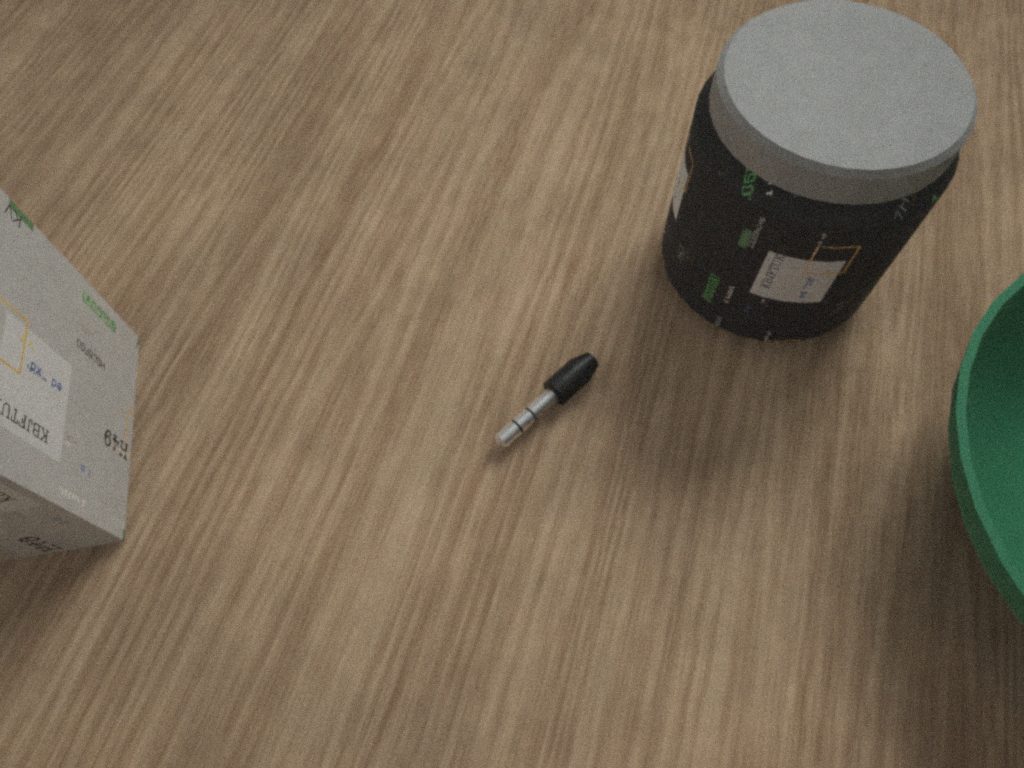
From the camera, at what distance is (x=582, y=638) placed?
25.1 centimetres

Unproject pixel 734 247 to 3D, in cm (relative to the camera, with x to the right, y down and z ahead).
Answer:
(7.9, -4.9, 25.9)

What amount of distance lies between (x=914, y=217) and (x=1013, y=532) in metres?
0.119

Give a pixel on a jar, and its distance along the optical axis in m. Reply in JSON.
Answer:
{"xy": [812, 165], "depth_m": 0.219}

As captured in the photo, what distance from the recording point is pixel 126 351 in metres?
0.296

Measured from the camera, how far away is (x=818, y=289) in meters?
0.263

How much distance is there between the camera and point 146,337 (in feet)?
1.019

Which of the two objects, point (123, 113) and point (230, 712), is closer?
point (230, 712)

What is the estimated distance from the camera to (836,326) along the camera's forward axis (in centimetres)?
29.6

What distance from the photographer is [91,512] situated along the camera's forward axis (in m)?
0.250

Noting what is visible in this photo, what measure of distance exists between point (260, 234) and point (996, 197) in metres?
0.341

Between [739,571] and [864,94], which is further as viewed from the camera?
[739,571]

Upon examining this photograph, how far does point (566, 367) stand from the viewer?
0.942 ft

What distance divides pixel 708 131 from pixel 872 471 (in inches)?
5.57

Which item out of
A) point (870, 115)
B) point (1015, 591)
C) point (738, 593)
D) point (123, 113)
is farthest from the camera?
point (123, 113)

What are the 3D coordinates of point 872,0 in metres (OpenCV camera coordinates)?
(0.199, -0.212, 0.401)

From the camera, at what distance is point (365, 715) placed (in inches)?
9.49
